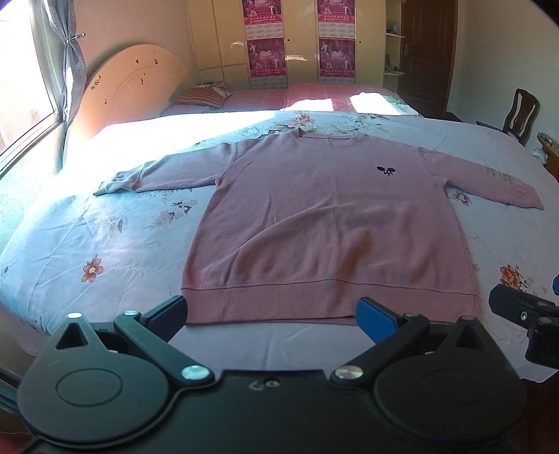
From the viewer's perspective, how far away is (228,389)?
55 mm

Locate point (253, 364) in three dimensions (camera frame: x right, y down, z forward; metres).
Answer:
(-0.024, 0.152, 0.287)

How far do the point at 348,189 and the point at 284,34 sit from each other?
2521 mm

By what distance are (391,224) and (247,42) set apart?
2.686 m

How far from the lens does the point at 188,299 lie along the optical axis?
35.2cm

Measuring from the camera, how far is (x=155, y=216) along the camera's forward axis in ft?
1.625

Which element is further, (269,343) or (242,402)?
(269,343)

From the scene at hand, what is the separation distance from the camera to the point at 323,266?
1.220 ft

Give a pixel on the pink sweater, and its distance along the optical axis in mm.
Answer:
(328, 227), 431 mm

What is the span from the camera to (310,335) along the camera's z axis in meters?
0.307

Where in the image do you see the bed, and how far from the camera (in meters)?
[87, 227], 0.491 meters

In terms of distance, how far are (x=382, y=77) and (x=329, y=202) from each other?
109.09 inches

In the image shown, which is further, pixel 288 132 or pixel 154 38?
pixel 154 38

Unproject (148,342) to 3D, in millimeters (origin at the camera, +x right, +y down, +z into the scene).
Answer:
(-41, 34, 73)

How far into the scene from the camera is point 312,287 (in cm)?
35.0

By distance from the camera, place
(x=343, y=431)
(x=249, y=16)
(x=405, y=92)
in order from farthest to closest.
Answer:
(x=405, y=92)
(x=249, y=16)
(x=343, y=431)

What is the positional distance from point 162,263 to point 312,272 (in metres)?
0.245

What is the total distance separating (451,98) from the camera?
268.6cm

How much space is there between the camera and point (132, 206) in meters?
0.529
